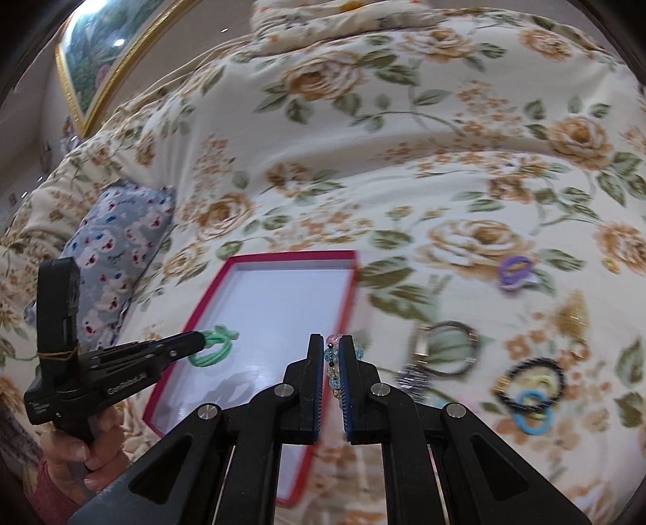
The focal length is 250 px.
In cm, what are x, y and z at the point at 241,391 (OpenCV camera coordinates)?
(-9.6, 12.7, 24.3)

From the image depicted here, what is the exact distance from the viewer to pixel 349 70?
375 millimetres

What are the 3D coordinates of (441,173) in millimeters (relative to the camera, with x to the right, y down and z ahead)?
(208, -189, 393)

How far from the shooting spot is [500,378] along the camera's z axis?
0.167 meters

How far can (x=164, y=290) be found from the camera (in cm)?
49.2

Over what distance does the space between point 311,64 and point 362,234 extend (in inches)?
15.39

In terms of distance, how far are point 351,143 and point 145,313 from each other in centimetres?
58.6

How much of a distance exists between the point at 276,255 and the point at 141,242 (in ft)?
1.679

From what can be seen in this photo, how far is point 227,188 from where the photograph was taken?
21.43 inches

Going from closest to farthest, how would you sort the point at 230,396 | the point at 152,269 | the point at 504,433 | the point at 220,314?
the point at 504,433, the point at 230,396, the point at 220,314, the point at 152,269

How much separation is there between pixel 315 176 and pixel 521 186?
41.3cm

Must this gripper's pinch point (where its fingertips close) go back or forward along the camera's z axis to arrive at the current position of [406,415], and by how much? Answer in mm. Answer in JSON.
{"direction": "back", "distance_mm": 66}

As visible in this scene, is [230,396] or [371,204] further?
[371,204]

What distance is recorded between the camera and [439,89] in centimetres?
34.8

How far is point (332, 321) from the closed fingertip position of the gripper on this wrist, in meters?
0.149

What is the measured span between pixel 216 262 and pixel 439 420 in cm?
50.0

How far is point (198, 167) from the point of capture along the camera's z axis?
21.54 inches

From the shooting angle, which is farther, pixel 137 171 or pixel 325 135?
pixel 137 171

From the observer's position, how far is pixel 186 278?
48.2 cm

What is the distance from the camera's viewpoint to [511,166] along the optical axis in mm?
339

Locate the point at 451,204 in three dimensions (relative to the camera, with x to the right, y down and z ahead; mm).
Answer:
(194, -114, 343)

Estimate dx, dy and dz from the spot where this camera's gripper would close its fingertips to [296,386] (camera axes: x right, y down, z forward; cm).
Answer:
(-1.2, 0.2, -4.7)

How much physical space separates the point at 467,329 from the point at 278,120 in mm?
519

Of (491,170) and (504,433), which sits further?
(491,170)

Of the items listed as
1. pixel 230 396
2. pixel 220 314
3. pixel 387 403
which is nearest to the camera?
pixel 387 403

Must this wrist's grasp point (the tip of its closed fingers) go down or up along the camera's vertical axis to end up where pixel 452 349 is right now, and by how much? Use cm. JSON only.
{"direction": "down", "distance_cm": 3.2}

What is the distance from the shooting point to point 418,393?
19.1cm
